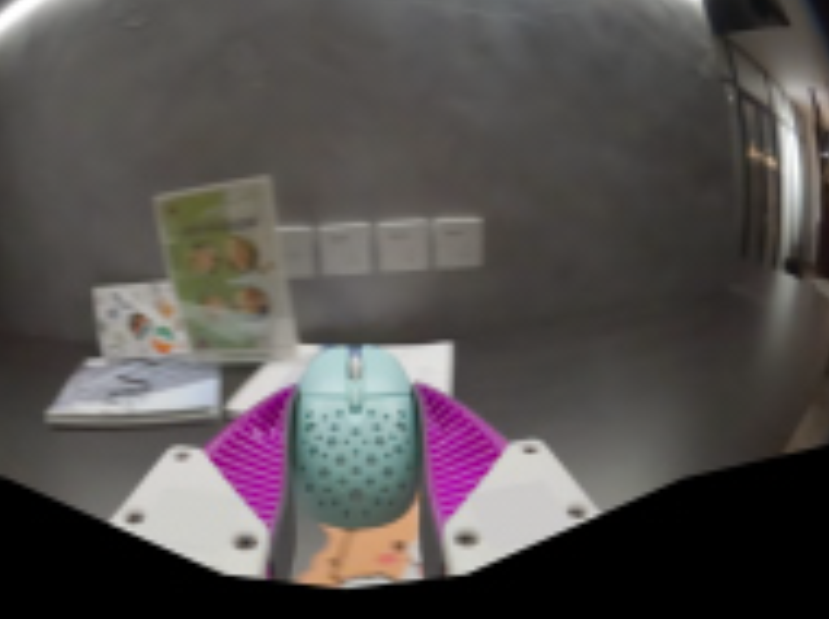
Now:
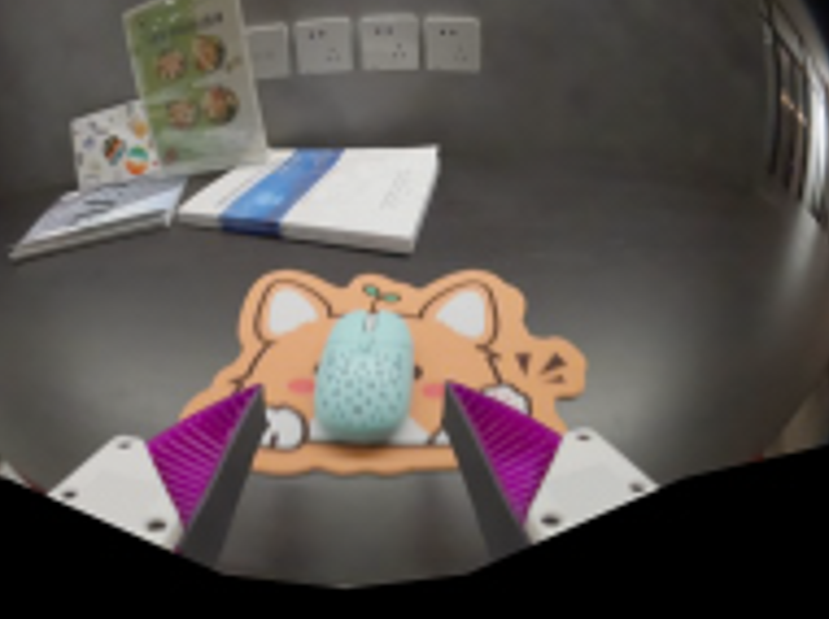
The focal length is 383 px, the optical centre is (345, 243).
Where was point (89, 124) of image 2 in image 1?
[113, 295]
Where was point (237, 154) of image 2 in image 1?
[268, 349]
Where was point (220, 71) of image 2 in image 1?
[253, 273]
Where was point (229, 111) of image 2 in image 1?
[261, 310]
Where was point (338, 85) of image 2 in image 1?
[357, 284]
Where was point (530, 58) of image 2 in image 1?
[524, 245]
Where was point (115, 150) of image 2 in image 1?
[141, 326]
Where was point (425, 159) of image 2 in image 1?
[442, 354]
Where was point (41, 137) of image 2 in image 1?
[56, 290]
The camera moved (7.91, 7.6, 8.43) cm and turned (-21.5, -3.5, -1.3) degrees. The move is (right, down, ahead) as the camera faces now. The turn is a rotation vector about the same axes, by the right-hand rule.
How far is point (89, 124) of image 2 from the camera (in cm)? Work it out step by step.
Same point in image 1: (113, 295)
Lens distortion: too large to triangulate
Estimated depth: about 60.9 cm
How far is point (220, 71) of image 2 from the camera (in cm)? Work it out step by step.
Same point in image 1: (253, 273)
Lens distortion: too large to triangulate
Estimated depth: about 51.9 cm
